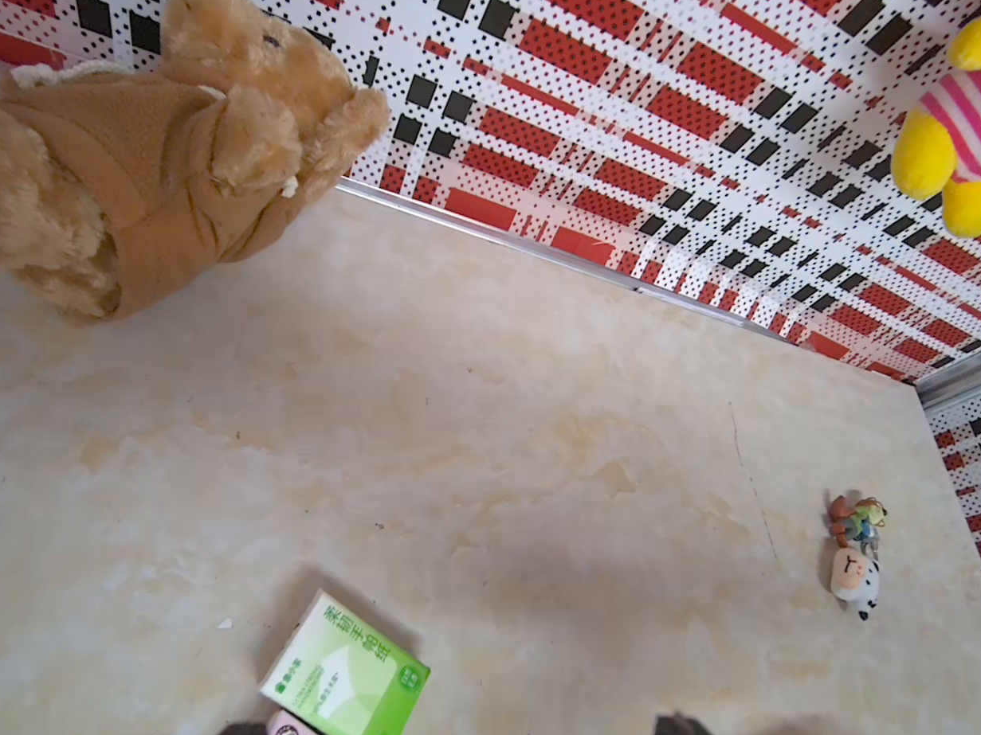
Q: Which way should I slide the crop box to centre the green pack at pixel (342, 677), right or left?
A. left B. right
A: A
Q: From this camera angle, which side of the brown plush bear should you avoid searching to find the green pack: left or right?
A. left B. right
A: A
